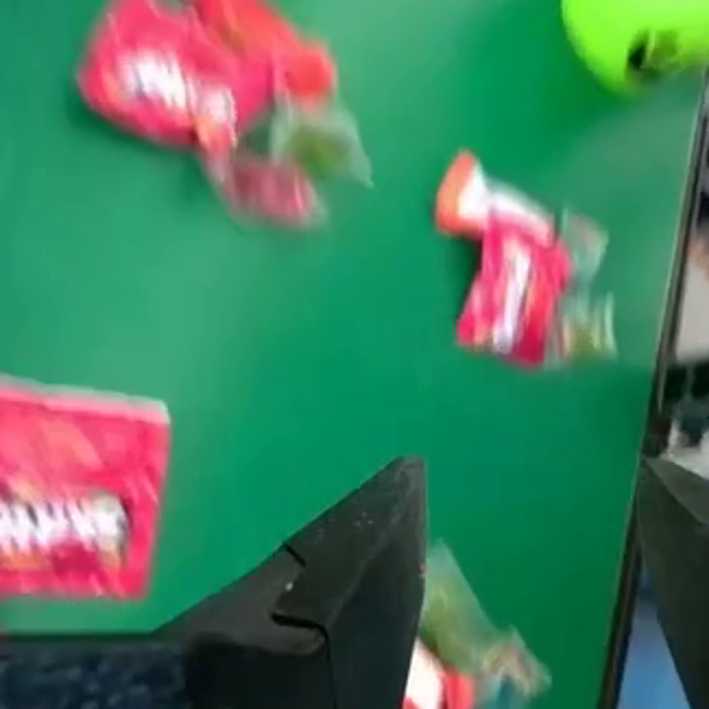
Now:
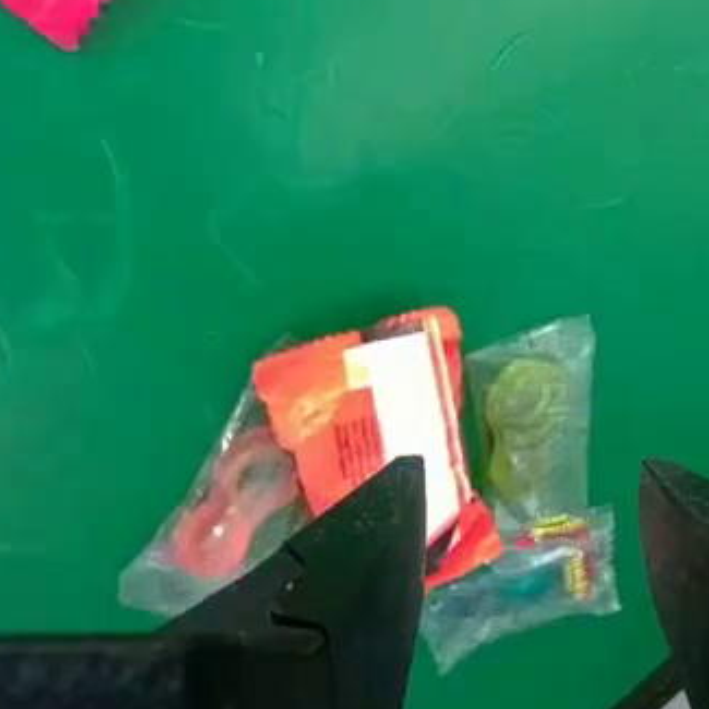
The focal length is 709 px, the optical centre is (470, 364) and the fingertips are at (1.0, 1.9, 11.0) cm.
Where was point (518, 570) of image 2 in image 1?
[488, 693]
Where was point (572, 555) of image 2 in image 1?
[510, 666]
